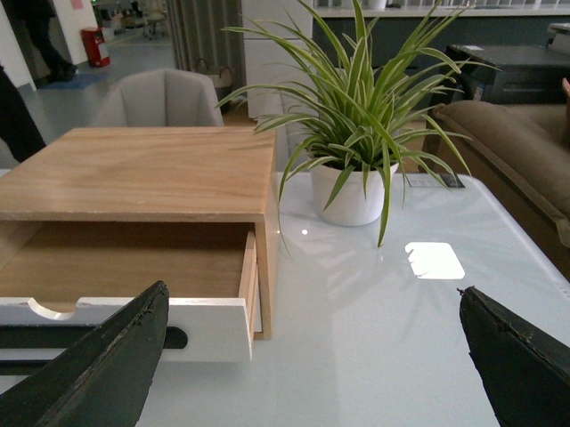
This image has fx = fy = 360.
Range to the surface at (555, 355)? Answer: The surface at (555, 355) sits about 0.071 meters away.
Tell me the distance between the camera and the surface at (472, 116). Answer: The surface at (472, 116) sits about 1.432 meters away.
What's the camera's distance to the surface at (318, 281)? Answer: 0.587 meters from the camera.
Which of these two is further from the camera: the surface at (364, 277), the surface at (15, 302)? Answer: The farther one is the surface at (364, 277).
